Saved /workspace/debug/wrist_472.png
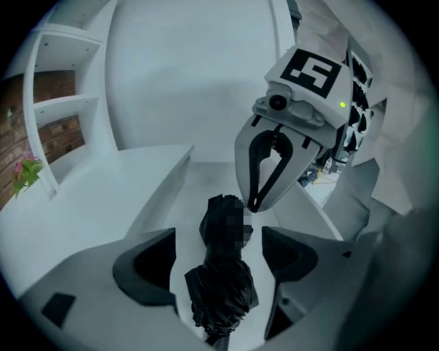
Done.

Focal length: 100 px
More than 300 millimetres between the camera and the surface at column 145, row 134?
Yep
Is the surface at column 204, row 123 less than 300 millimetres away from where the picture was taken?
Nope
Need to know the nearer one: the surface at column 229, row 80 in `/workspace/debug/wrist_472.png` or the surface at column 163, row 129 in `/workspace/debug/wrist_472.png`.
The surface at column 229, row 80 in `/workspace/debug/wrist_472.png`
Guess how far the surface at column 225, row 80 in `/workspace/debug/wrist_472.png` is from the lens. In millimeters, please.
372 millimetres
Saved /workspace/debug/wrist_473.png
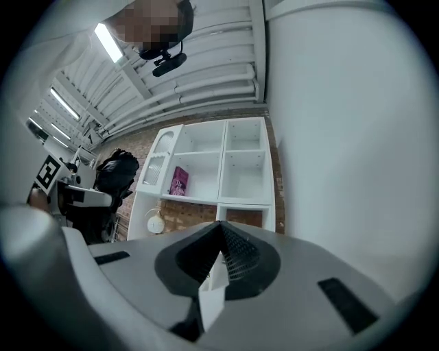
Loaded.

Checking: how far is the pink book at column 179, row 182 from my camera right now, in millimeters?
833 millimetres
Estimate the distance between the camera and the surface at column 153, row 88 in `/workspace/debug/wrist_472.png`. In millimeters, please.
373 millimetres
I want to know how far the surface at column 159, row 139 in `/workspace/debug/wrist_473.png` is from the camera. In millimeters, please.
914 millimetres
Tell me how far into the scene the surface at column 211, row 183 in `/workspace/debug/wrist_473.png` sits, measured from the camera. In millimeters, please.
898 millimetres
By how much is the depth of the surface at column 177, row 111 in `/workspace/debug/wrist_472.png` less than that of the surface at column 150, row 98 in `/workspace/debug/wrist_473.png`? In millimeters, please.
755 millimetres
